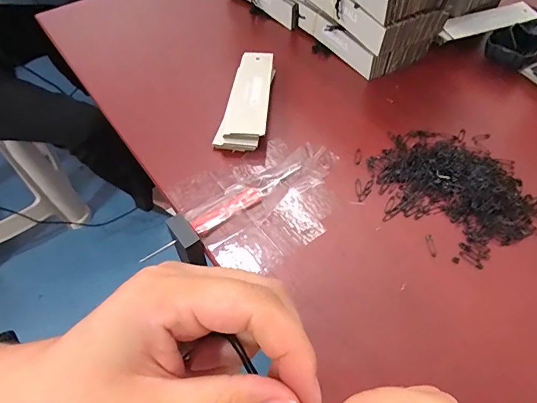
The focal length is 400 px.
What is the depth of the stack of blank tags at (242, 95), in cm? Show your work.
Edge pixels: (268, 52), (234, 151)
Actual span: about 10.4 cm
Apparent span = sqrt((268 - 234)^2 + (151 - 52)^2) = 105 px
Depth = focal length * actual span / apparent span = 400 * 10.4 / 105 = 39.6 cm
